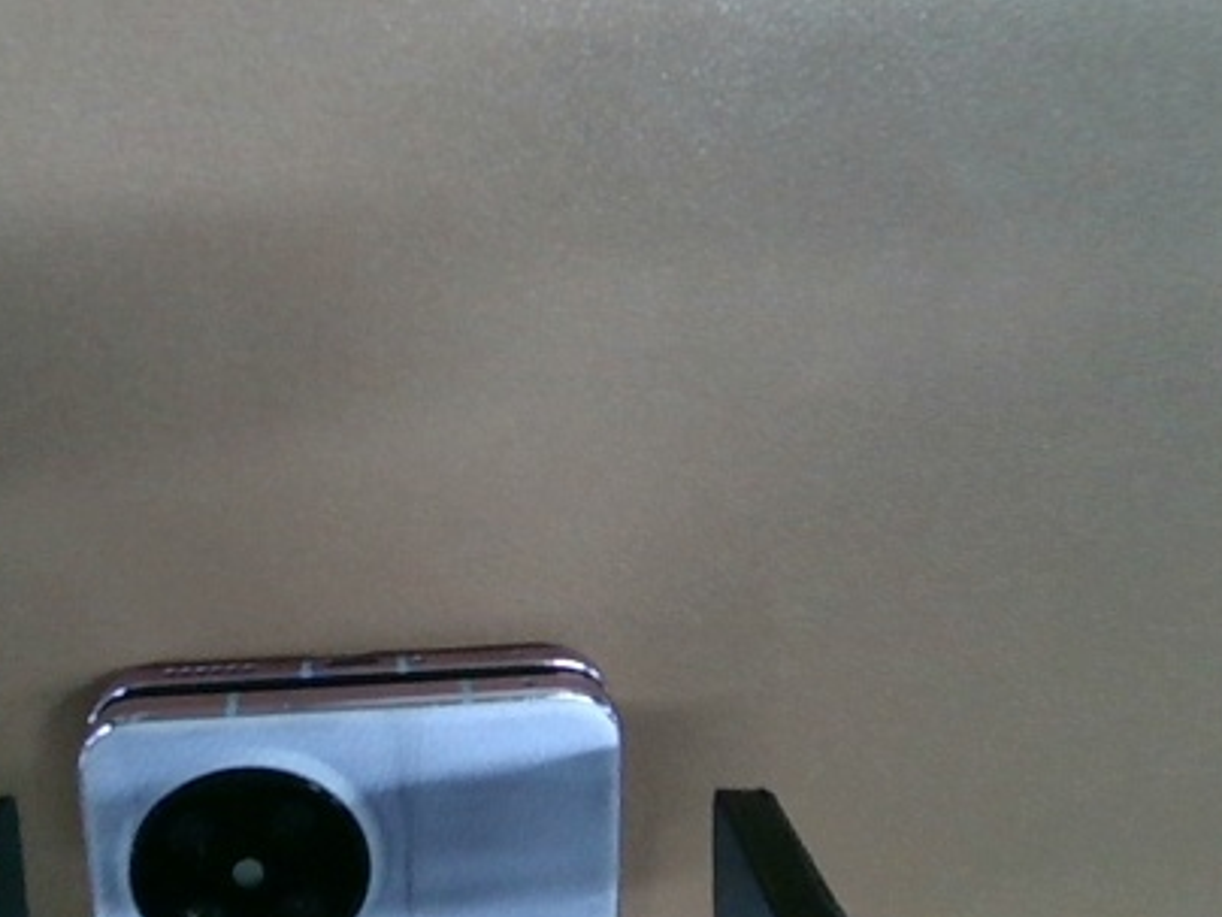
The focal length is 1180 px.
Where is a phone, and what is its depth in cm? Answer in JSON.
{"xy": [355, 857], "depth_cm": 15.5}
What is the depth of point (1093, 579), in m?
0.174
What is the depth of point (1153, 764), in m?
0.182
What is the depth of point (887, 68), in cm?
15.4
